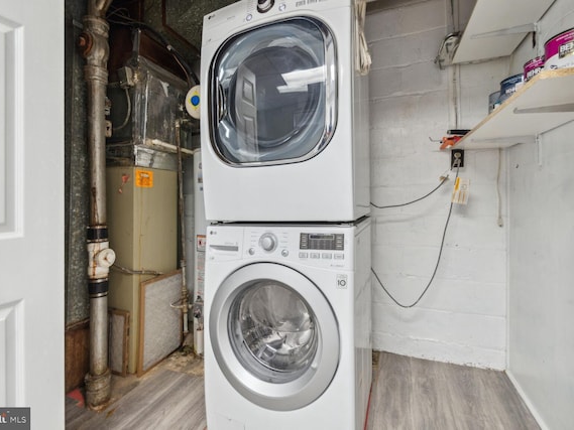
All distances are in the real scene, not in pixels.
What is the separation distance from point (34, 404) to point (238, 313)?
710 mm

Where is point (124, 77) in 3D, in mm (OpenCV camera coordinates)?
(-996, -847, 1773)

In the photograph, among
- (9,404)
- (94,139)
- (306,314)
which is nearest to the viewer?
(9,404)

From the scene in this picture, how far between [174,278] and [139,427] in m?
0.87

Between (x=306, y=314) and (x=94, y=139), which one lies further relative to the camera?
(x=94, y=139)

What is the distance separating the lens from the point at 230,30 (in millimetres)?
1268

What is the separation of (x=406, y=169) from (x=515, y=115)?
804mm

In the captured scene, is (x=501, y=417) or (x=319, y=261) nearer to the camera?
(x=319, y=261)

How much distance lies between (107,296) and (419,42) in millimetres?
2502

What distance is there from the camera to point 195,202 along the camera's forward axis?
83.6 inches

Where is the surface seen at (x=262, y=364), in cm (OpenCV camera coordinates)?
(-10, 63, 122)

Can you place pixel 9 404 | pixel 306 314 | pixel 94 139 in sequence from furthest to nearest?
pixel 94 139 → pixel 306 314 → pixel 9 404

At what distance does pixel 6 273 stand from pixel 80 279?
1.01 meters

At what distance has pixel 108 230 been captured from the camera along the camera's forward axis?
183 centimetres

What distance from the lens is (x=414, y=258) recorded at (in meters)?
1.91

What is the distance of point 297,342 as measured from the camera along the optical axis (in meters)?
1.29

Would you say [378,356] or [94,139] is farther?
[378,356]

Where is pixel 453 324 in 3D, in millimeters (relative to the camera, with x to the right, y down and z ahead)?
(1042, 688, 1836)

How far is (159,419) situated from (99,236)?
1000 millimetres

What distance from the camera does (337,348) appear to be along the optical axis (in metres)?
1.04

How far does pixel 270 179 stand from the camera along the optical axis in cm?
118

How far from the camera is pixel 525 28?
4.55 ft

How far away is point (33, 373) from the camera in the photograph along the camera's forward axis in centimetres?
91
